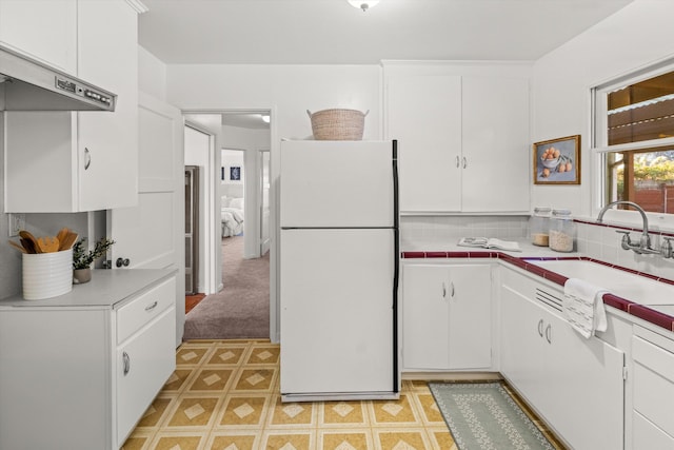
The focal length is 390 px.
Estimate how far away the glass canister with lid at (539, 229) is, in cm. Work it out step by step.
Endpoints: (541, 207), (538, 246)
True span ≈ 30.7 cm
Span in pixels = sqrt((541 - 538)^2 + (246 - 207)^2) = 39 px
Depth = focal length * true span / span in pixels = 390 * 30.7 / 39 = 307.0 cm
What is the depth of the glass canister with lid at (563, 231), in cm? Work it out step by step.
Endpoints: (562, 209), (561, 252)
True span ≈ 29.6 cm
Span in pixels = sqrt((562 - 561)^2 + (252 - 209)^2) = 43 px
Depth = focal length * true span / span in pixels = 390 * 29.6 / 43 = 268.5 cm
